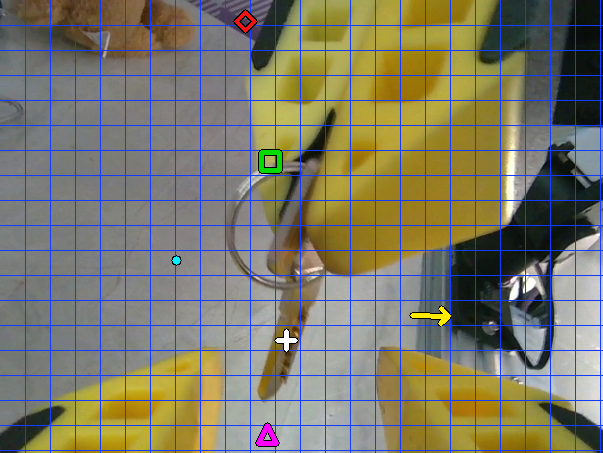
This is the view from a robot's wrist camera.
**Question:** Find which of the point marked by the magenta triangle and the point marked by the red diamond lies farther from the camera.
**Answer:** the point marked by the red diamond

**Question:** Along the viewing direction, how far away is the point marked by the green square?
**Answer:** 6.3 cm

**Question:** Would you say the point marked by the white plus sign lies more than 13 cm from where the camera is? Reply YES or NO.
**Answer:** NO

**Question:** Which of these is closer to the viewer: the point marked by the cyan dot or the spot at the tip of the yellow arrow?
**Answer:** the point marked by the cyan dot

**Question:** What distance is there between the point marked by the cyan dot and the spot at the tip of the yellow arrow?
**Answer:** 25.4 cm

